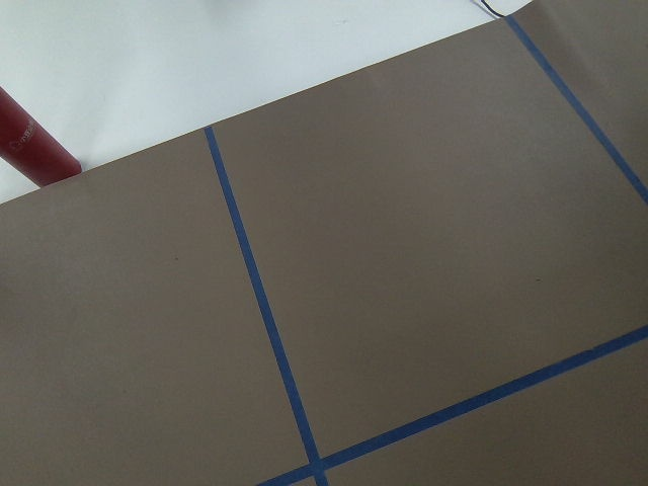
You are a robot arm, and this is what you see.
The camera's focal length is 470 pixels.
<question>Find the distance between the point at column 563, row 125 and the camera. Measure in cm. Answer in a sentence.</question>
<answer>The z-distance from the camera to the point at column 563, row 125 is 52.2 centimetres.</answer>
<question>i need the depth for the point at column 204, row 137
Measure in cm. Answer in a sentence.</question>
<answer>The depth of the point at column 204, row 137 is 57.1 centimetres.</answer>
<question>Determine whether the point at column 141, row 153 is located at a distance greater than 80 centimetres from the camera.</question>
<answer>no</answer>
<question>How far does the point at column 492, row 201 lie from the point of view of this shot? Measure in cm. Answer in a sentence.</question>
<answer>Measured from the camera, the point at column 492, row 201 is 49.5 centimetres away.</answer>
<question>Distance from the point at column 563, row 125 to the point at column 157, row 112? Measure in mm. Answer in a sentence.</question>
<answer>Going straight from the point at column 157, row 112 to the point at column 563, row 125 covers 557 millimetres.</answer>
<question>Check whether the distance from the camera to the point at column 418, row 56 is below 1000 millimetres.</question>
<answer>yes</answer>
